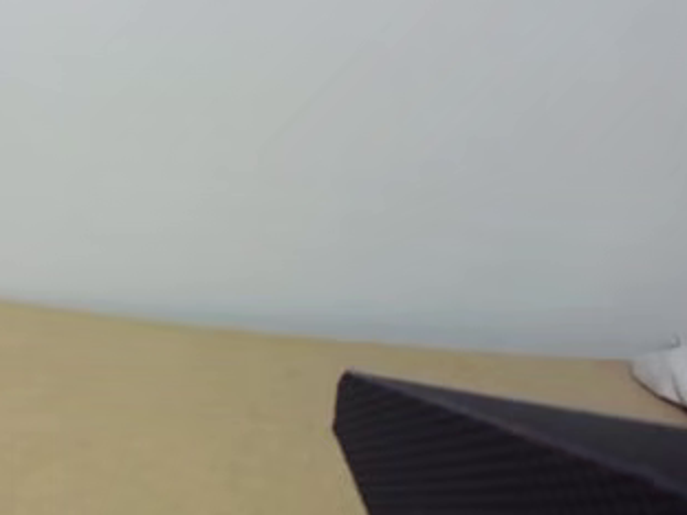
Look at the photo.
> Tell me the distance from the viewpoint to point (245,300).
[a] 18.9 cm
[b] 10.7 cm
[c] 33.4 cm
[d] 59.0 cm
d
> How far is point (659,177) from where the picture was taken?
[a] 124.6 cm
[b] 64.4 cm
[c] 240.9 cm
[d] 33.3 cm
b
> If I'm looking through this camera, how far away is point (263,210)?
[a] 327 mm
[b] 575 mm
b
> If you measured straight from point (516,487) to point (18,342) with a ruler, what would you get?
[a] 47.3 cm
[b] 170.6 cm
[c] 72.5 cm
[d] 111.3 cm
a
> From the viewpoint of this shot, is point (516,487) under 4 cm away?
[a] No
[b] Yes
a
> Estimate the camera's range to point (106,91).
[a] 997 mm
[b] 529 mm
b
